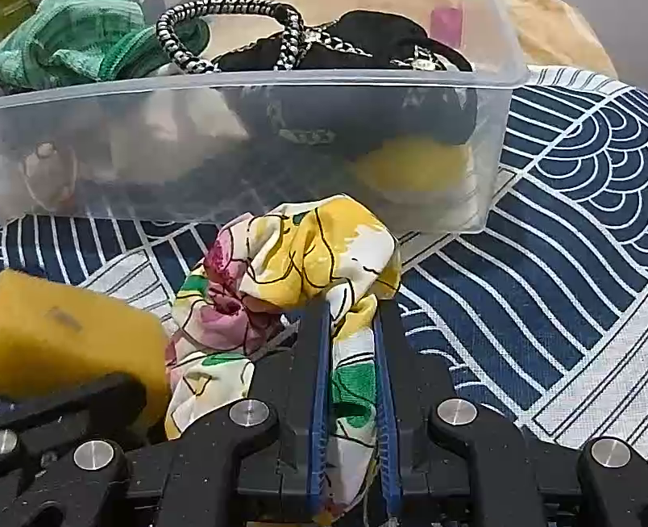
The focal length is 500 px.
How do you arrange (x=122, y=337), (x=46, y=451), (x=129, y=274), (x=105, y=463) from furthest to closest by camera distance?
(x=129, y=274), (x=122, y=337), (x=46, y=451), (x=105, y=463)

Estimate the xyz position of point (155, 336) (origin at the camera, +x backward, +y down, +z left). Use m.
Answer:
(-0.150, 0.024, 0.053)

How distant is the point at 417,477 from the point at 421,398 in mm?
18

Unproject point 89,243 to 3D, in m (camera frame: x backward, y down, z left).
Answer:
(-0.210, -0.007, 0.107)

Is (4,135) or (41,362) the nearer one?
(41,362)

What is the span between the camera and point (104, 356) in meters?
0.131

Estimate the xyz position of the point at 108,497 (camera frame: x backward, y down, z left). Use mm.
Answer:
(-66, 37, 33)

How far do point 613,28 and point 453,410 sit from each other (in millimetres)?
1716

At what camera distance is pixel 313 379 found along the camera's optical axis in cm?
9.2

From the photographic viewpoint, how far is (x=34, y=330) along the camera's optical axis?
12.0 cm

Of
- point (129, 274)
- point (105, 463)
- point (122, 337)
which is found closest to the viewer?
point (105, 463)

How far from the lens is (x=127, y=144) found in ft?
0.579

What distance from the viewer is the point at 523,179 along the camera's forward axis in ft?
0.635

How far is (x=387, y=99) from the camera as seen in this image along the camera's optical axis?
0.144 meters

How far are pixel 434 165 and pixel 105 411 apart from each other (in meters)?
0.129

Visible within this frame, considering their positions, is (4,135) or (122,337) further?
(4,135)

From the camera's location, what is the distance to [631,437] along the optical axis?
130 millimetres

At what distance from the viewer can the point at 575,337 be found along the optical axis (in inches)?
6.10

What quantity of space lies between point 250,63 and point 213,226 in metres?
0.071

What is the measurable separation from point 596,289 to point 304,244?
11.0 cm

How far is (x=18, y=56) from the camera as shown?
17.5 cm

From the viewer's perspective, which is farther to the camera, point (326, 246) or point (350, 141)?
point (350, 141)

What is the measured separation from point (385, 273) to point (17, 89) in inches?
7.00
